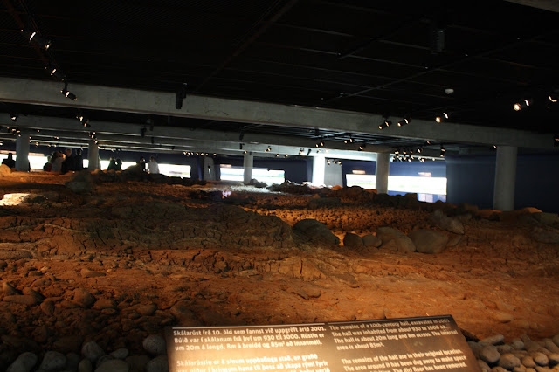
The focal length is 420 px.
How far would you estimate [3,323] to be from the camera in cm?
412

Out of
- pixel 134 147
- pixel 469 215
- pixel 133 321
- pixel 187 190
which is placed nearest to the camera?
pixel 133 321

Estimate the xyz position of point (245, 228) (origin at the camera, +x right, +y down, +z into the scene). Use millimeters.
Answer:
(-830, 1046, 10312)

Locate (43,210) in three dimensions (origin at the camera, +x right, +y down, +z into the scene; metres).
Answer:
(-5.59, 0.59, 9.89)

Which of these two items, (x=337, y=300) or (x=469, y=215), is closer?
(x=337, y=300)

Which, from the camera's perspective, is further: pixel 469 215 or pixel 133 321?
pixel 469 215

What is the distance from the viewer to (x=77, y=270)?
253 inches

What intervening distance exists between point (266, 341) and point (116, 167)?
120 ft

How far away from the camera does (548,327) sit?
679 centimetres

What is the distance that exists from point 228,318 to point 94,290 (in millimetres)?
1793

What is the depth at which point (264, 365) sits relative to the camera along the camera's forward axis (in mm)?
3340

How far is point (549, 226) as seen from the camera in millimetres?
14164

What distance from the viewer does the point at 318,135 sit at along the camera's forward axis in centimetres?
2636

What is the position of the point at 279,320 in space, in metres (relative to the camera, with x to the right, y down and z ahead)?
(0.01, 1.74, 5.41)

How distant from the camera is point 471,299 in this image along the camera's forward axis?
777 cm

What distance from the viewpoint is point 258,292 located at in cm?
664

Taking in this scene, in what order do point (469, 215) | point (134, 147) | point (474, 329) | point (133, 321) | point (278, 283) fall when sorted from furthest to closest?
point (134, 147) → point (469, 215) → point (278, 283) → point (474, 329) → point (133, 321)

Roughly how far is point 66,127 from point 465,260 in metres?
22.2

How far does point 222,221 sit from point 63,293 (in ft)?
18.3

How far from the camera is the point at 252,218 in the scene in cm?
1087

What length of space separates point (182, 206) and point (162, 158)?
171ft

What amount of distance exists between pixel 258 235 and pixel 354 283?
9.28ft

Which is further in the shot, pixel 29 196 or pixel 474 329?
pixel 29 196
